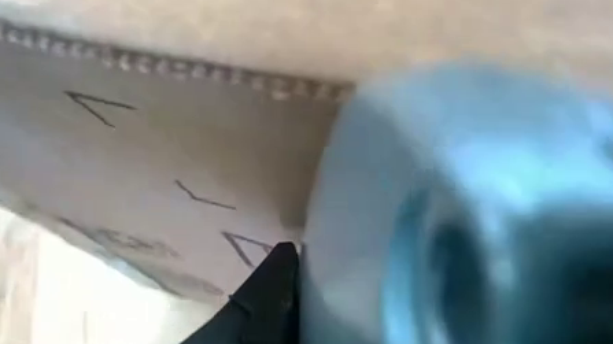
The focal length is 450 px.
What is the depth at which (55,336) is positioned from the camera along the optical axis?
336 millimetres

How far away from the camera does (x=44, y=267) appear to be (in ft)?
1.215

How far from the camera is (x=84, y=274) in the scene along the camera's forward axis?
36.3 cm

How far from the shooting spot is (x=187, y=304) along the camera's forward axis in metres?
0.338

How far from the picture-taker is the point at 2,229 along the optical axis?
395 millimetres

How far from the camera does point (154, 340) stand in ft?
1.076

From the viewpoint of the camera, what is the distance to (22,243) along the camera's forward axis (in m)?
0.385

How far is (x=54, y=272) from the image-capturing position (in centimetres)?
36.7

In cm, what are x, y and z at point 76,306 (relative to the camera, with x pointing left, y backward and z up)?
(18.7, -34.9, -10.9)

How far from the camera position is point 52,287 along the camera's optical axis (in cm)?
36.0
